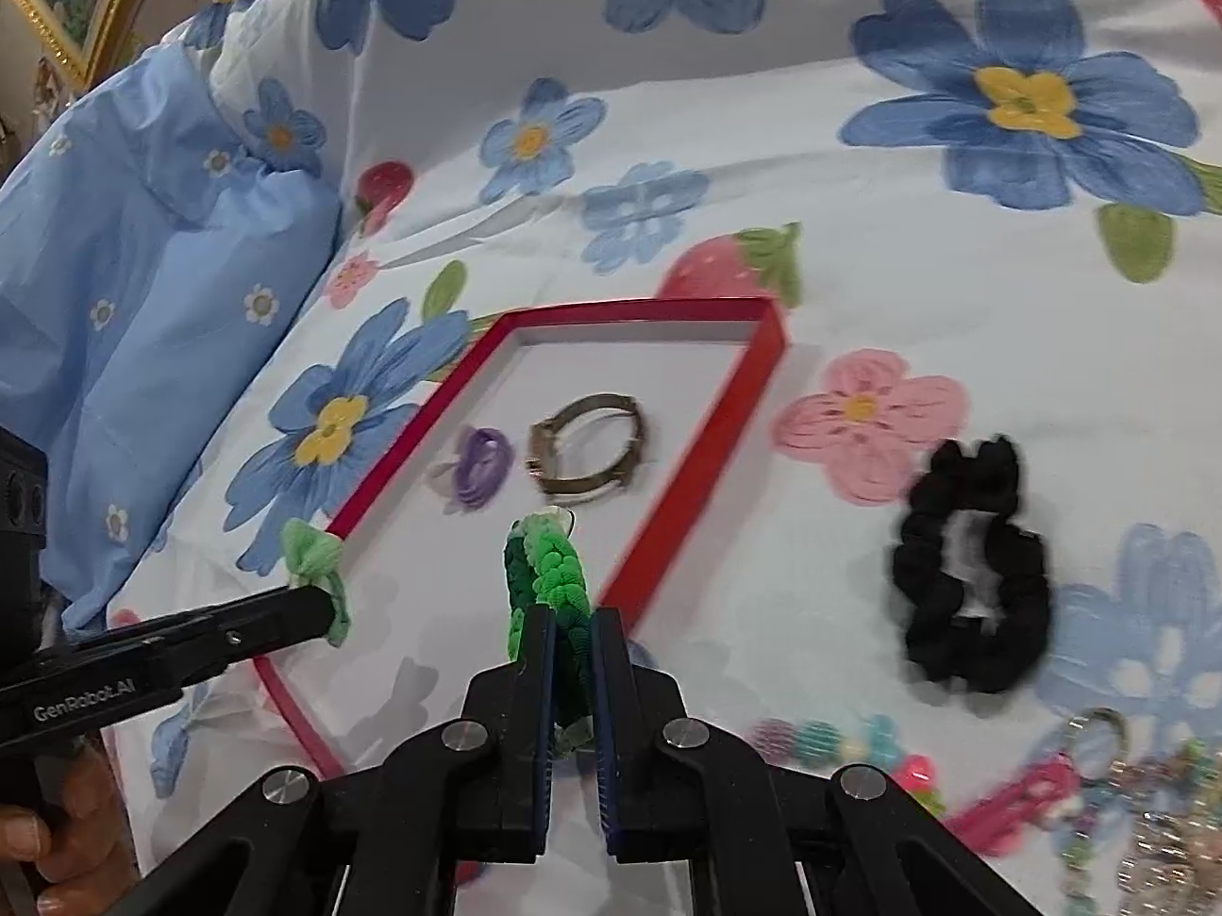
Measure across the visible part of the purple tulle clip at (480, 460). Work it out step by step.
Real size ≈ 4.9 cm
Endpoints: (449, 498), (503, 433)
Size in pixels = √((503 − 449)² + (498 − 433)²) = 85 px
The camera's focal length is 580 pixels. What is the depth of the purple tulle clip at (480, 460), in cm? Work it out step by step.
Distance from the camera = focal length × real size ÷ size in pixels = 580 × 4.9 ÷ 85 = 33.4 cm
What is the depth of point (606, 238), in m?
0.42
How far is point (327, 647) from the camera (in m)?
0.30
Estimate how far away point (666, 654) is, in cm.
20.1
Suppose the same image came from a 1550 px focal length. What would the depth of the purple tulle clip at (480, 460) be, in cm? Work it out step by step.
Distance from the camera = focal length × real size ÷ size in pixels = 1550 × 4.9 ÷ 85 = 89.4 cm
